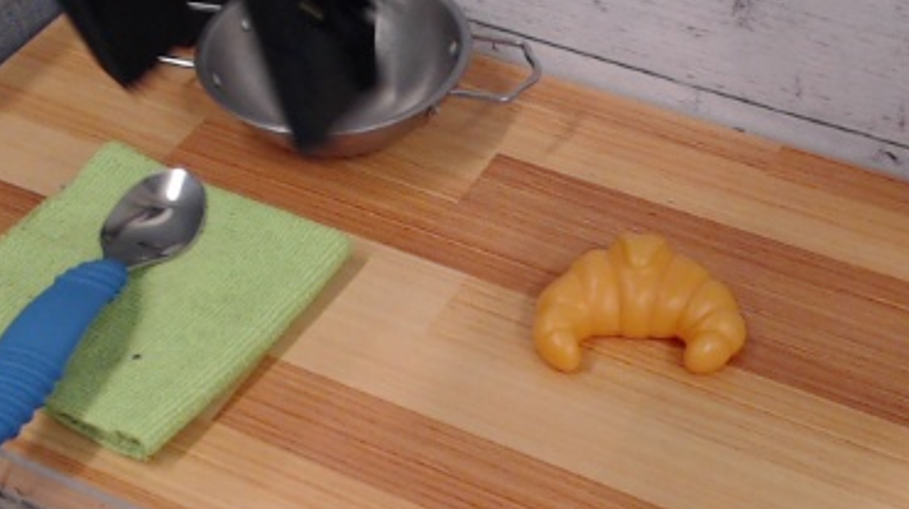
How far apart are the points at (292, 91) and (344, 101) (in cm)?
2.0
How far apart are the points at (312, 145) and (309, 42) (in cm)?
3.4
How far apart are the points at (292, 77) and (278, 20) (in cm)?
1.6
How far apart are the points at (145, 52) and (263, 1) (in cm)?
7.4
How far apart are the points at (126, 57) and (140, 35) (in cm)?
0.6
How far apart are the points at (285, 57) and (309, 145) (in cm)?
2.9
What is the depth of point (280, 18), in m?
0.292
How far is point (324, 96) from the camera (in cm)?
31.1
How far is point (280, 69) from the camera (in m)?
0.306
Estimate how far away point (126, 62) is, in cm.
35.0
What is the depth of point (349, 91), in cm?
32.9
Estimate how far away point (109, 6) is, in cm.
33.9
